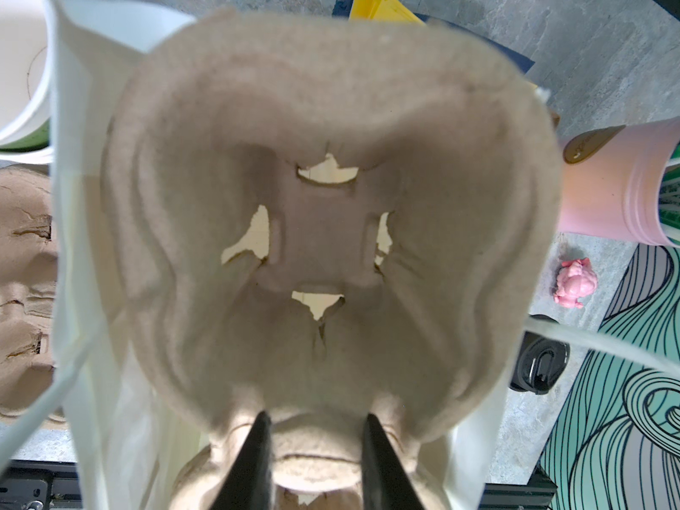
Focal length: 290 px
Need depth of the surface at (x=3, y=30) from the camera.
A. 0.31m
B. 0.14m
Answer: B
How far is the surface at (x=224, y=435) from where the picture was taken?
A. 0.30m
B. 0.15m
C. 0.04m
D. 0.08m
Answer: D
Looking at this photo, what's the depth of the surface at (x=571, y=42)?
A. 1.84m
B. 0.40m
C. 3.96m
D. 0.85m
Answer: B
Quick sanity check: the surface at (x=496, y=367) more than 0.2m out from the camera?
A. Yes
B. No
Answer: B
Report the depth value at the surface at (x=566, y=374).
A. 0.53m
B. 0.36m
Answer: A
